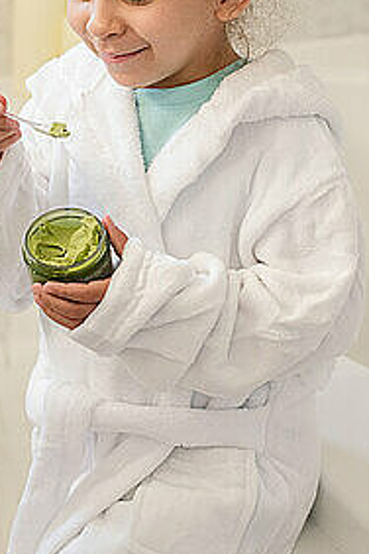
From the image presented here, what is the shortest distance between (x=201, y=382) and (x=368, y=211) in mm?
982

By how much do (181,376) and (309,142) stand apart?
23cm

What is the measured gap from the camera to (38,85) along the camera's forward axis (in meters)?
1.40

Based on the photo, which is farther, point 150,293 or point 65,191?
point 65,191

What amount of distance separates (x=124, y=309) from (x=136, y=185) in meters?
0.16

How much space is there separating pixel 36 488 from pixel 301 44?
1.17 metres

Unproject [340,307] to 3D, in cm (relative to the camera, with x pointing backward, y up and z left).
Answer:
(-122, -2, -13)

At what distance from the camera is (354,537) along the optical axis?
1335mm

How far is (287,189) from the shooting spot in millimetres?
1244

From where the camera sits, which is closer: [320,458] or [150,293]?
[150,293]

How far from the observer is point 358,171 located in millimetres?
2177

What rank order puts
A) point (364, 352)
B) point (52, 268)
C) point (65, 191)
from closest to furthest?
point (52, 268) → point (65, 191) → point (364, 352)

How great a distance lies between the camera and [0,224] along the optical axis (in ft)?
4.30

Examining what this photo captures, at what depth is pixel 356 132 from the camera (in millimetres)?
2168

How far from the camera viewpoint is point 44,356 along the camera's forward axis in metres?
1.40

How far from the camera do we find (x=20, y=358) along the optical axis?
186cm

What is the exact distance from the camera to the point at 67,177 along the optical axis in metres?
1.37

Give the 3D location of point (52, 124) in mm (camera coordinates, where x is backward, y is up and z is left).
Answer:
(-1332, 135, 118)

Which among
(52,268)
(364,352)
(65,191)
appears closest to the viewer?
(52,268)

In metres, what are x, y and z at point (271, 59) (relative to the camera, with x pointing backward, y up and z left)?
(-1.30, 0.19, -0.08)

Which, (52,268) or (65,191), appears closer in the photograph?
(52,268)

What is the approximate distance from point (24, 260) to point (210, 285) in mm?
194

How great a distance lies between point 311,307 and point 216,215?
128mm
